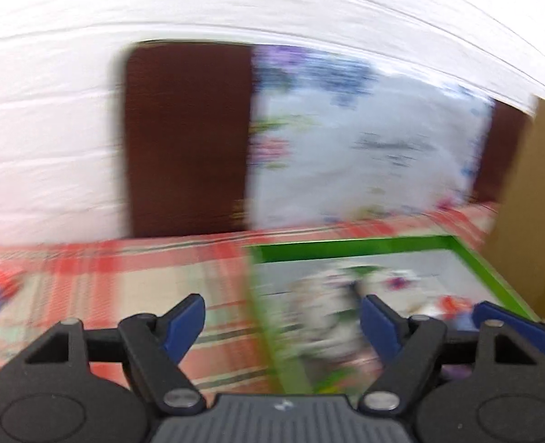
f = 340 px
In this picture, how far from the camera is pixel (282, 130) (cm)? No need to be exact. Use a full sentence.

From where the picture was taken, pixel (282, 130) is about 41 cm away.

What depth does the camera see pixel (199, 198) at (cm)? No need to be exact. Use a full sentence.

The z-distance from the camera to pixel (199, 198) is 43 cm.

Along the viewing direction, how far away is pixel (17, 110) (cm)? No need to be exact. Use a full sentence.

The range from the camera to pixel (17, 110) is 30 cm.

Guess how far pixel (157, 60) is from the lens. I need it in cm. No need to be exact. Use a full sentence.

The z-distance from the camera to pixel (157, 60) is 33 cm.

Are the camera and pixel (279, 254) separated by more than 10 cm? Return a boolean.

true

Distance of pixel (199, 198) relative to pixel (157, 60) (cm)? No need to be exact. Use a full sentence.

A straight line from pixel (157, 60) to pixel (199, 198) would be 18 cm long.

